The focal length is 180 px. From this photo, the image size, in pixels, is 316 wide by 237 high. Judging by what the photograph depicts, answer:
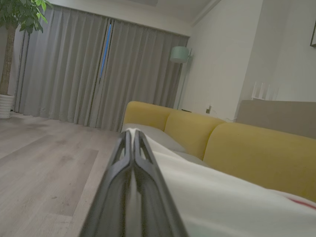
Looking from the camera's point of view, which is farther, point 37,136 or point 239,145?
point 37,136

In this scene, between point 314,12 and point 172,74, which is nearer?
point 314,12

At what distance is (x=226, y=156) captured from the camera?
1.263 m

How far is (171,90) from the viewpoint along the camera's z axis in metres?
3.637

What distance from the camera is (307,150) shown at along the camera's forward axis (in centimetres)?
81.4

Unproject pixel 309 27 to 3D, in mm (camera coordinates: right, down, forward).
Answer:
(1190, -715, 1559)

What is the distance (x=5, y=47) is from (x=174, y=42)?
2.883 m

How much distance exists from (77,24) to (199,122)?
2.874m

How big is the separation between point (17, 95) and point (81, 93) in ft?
3.833

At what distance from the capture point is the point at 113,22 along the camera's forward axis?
3.272m

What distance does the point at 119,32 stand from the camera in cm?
331.0

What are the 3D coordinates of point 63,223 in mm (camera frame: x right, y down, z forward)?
(-473, 531, 833)

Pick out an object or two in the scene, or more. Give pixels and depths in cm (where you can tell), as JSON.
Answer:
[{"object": "white sleeve", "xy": [227, 207]}, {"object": "yellow backrest", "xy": [282, 159], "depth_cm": 87.5}, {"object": "potted plant", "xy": [15, 6], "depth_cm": 209.8}]

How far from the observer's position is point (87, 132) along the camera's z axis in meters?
2.786

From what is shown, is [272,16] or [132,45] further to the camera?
[132,45]

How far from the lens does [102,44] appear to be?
10.697 ft

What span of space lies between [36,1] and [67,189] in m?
2.754

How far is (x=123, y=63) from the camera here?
3377mm
